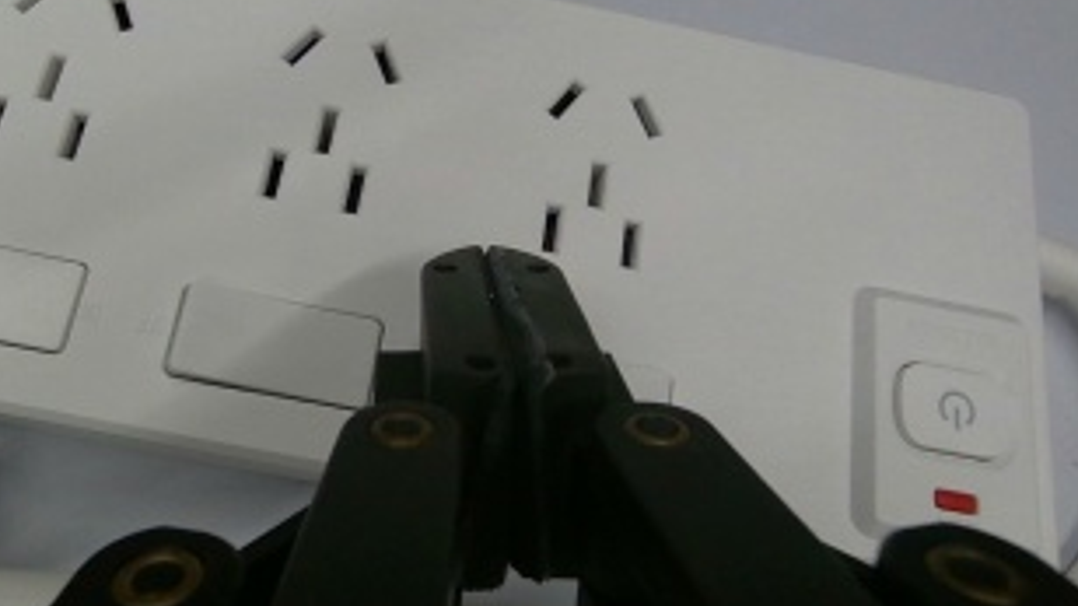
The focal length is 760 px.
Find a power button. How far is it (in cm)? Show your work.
Position in the image: (950, 401)
Endpoints: (896, 401), (1003, 421)
Span in pixels = √((1003 − 896)² + (421 − 401)²) = 109 px
Physical span ≈ 1.7 cm
Depth = focal length × physical span ÷ span in pixels = 760 × 1.7 ÷ 109 = 11.9 cm
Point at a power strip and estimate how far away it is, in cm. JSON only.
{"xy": [103, 141], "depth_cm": 11.7}
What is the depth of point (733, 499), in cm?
6.4
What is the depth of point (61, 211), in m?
0.113
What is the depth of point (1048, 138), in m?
0.161
